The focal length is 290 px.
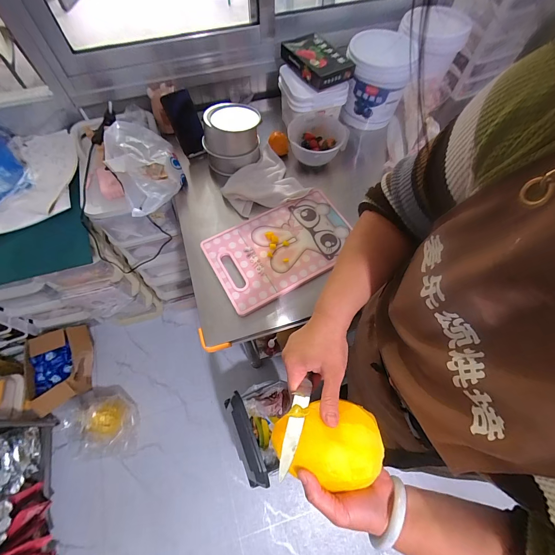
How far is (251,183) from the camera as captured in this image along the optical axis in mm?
786

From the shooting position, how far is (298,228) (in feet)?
2.424

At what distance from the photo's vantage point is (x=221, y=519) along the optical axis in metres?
1.047

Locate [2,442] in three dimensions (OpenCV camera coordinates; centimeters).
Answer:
(-86.1, 51.6, 91.0)

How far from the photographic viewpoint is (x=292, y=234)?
73.4 centimetres

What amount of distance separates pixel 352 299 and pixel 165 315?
1.186 metres

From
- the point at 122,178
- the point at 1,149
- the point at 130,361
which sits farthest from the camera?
the point at 130,361

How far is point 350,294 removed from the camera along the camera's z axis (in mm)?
389

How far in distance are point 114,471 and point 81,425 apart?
223 mm

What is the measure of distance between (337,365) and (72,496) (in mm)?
1299

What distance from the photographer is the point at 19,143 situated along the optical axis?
2.906 feet

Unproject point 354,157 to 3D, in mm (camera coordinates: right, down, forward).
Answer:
(245, -384, 928)

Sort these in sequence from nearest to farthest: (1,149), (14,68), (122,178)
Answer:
(122,178), (1,149), (14,68)

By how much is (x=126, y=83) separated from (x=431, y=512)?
1.152m

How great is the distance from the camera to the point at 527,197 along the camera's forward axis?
0.217 meters

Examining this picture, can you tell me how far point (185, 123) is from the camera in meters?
0.886

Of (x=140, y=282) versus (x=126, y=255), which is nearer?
(x=126, y=255)

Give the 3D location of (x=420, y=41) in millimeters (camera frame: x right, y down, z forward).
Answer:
(422, -698, 860)

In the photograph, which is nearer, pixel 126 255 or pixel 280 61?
pixel 280 61

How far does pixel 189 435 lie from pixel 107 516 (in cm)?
36.3

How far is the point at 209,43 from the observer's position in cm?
82.3

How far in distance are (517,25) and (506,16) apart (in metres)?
0.067

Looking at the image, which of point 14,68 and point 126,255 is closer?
point 126,255
